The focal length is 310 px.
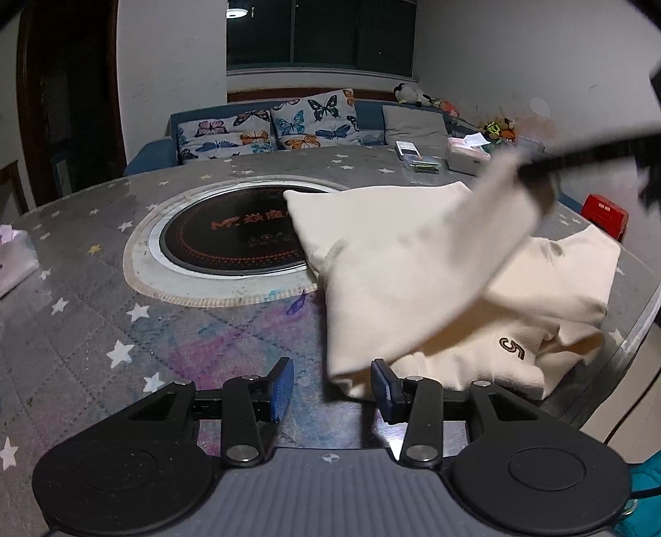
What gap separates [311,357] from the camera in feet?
0.62

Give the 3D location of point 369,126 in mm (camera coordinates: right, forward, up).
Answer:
(291, 2127, 1267)

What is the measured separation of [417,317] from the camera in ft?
0.58

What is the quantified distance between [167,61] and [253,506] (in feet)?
7.66

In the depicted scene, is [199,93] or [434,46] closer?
[199,93]

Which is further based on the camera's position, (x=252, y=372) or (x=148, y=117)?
(x=148, y=117)

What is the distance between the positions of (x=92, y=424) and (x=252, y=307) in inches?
5.72

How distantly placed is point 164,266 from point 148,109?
6.745 feet

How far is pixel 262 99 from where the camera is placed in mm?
1961

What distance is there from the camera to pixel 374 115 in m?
2.11

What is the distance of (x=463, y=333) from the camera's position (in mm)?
191

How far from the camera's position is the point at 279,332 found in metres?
0.20

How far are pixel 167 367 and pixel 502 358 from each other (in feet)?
0.70

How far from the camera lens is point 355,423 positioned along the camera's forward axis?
15.4 cm

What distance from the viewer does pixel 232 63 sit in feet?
6.84

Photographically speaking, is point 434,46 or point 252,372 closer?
point 252,372

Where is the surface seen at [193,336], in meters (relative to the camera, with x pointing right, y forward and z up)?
(-0.096, 0.197, -0.032)
